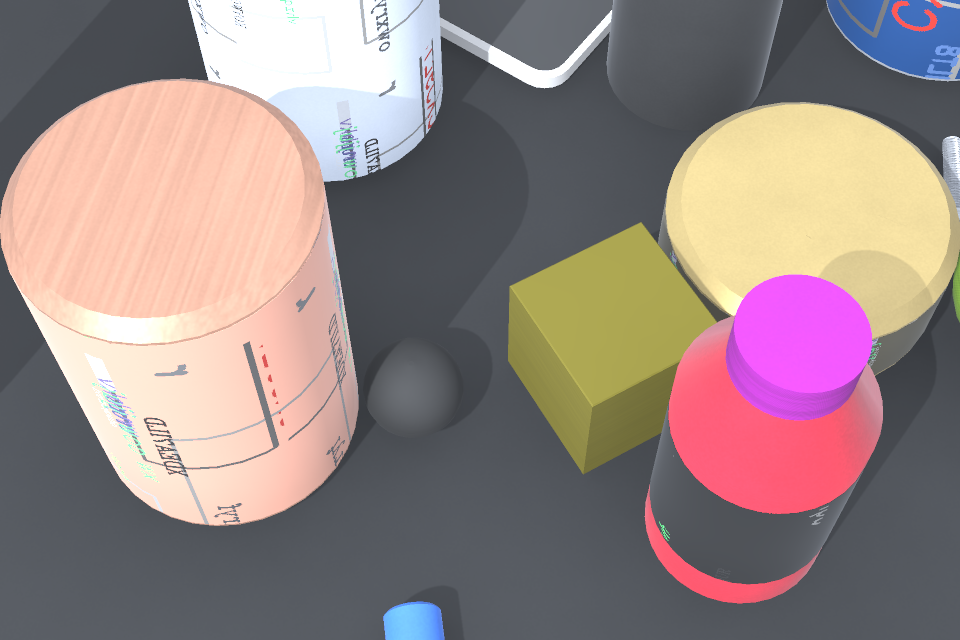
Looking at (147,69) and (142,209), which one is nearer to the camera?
(142,209)

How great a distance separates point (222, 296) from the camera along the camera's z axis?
1.027 ft

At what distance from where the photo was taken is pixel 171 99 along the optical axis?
13.42 inches

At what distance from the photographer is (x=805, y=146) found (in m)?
0.427

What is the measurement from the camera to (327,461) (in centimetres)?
40.0

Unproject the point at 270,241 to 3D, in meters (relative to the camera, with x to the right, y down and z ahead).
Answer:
(-0.047, -0.017, 0.320)

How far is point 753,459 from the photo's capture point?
32.6 centimetres

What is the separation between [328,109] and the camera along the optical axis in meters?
0.426

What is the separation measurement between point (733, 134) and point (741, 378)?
13.2 centimetres

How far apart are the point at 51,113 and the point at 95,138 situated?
155 millimetres

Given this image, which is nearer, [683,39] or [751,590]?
[751,590]

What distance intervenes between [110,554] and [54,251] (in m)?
0.114

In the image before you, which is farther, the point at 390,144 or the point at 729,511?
the point at 390,144

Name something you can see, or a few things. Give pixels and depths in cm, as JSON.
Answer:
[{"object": "can", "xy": [814, 216], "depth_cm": 41.4}]

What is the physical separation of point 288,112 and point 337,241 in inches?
1.81

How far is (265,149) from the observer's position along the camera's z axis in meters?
0.333

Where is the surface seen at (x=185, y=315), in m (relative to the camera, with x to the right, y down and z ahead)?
(-0.064, -0.001, 0.311)

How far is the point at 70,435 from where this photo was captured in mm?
418
